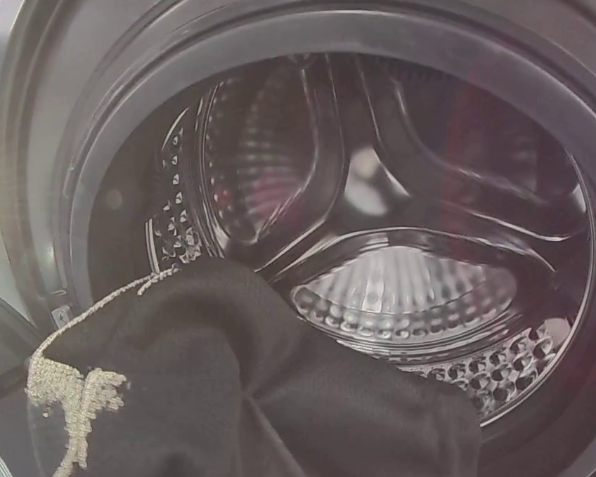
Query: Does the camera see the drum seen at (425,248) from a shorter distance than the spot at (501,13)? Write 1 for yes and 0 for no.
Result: 0
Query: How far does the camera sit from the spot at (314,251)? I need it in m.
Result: The distance between the lens and the spot at (314,251) is 0.484 metres.
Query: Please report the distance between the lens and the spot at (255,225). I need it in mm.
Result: The spot at (255,225) has a depth from the camera of 505 millimetres.
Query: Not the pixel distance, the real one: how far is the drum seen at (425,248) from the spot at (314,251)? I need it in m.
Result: A string stretched from the drum seen at (425,248) to the spot at (314,251) would measure 0.137 metres.
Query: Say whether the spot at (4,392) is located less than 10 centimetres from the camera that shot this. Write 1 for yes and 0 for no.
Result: 0
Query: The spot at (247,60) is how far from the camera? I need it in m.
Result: From where the picture was taken, the spot at (247,60) is about 0.118 metres away.
